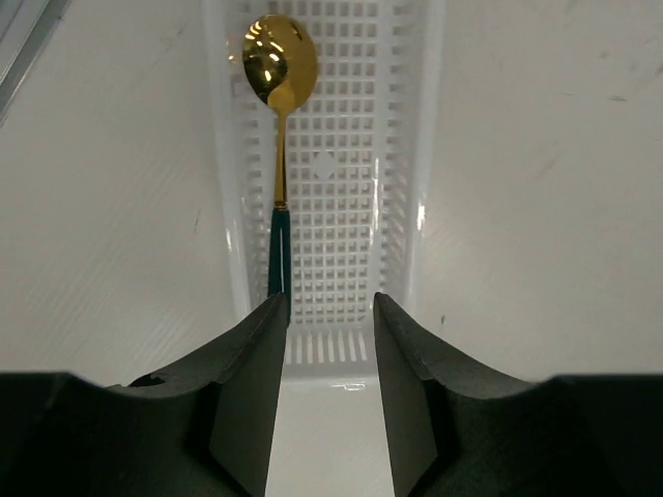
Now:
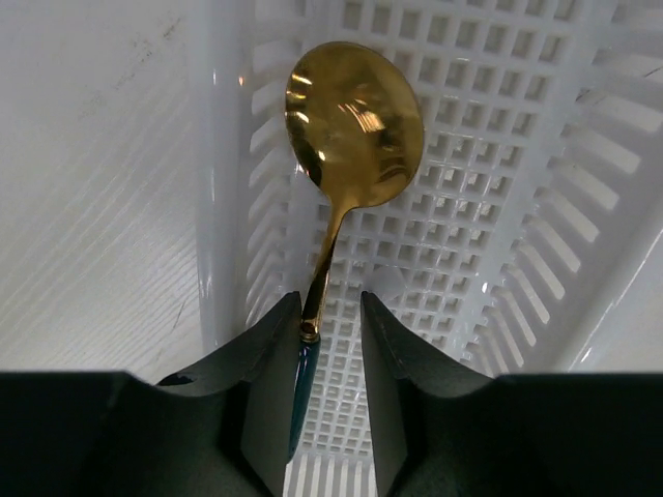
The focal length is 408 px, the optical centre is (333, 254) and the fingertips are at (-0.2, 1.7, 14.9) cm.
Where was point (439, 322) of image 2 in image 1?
[362, 187]
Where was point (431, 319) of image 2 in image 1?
[357, 186]
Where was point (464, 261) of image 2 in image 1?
[365, 140]
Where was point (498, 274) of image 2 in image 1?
[386, 144]
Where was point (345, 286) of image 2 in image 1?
[299, 171]
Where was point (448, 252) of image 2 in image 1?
[353, 135]
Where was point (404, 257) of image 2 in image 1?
[329, 143]
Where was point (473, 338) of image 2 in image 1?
[385, 194]
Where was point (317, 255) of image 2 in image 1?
[276, 152]
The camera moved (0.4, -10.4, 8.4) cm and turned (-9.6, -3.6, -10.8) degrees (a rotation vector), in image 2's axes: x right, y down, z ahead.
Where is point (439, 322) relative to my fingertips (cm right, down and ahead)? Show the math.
In image 1: (362, 187)
Lens distortion: small
With the camera's turn undone = (362, 187) rotated by (9.6, 3.6, 10.8) degrees = (409, 123)
Disparity in y = 123 - 322 = -199 px
Pixels from centre = 123 - 254 = -131 px
Depth = (focal length * move down - pixels from centre * move ahead) / disparity = (408 * (-10.4) - (-131) * 8.4) / (-199) = (-4243.2 - (-1100.4)) / (-199) = -3142.8 / (-199) = 15.8 cm
Right of the camera = (x - centre x) * depth / focal length = (439 - 333) * 15.8 / 408 = 4.1 cm
Down from the camera = (y - centre y) * depth / focal length = (322 - 254) * 15.8 / 408 = 2.6 cm
From the fingertips = (right, down, depth) - fingertips = (4.1, 2.6, 15.8) - (-0.2, 1.7, 14.9) = (4.3, 0.9, 0.9) cm
Would the fingertips close on that exact spot? maybe
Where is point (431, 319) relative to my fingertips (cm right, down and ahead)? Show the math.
In image 1: (357, 186)
Lens distortion: small
With the camera's turn undone = (357, 186) rotated by (9.6, 3.6, 10.8) degrees = (404, 121)
Disparity in y = 121 - 319 = -198 px
Pixels from centre = 121 - 254 = -133 px
Depth = (focal length * move down - pixels from centre * move ahead) / disparity = (408 * (-10.4) - (-133) * 8.4) / (-198) = (-4243.2 - (-1117.2)) / (-198) = -3126 / (-198) = 15.8 cm
Right of the camera = (x - centre x) * depth / focal length = (431 - 333) * 15.8 / 408 = 3.8 cm
Down from the camera = (y - centre y) * depth / focal length = (319 - 254) * 15.8 / 408 = 2.5 cm
From the fingertips = (right, down, depth) - fingertips = (3.8, 2.5, 15.8) - (-0.2, 1.7, 14.9) = (4.0, 0.8, 0.9) cm
Would the fingertips close on that exact spot? maybe
